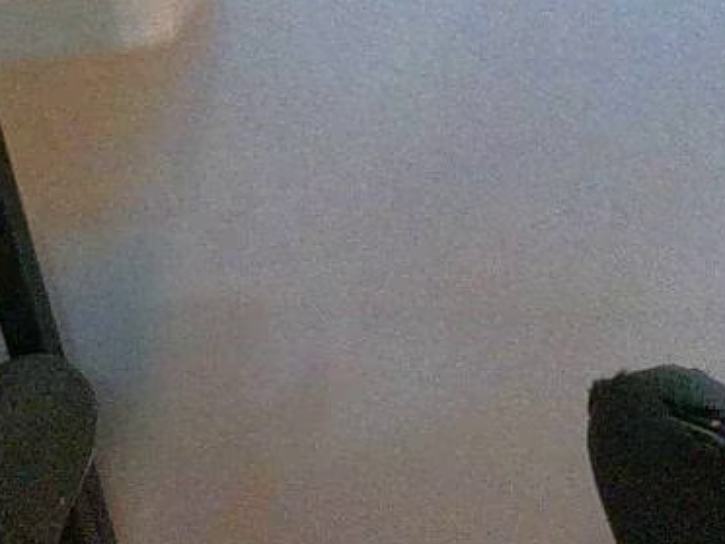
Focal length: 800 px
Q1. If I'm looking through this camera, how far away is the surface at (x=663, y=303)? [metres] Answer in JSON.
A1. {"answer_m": 0.432}

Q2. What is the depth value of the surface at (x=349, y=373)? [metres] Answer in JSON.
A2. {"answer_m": 0.468}

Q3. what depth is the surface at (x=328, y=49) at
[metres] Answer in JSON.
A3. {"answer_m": 0.374}

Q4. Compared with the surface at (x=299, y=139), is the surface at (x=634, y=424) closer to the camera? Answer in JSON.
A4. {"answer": true}

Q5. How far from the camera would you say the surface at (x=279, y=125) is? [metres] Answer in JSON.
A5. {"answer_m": 0.392}

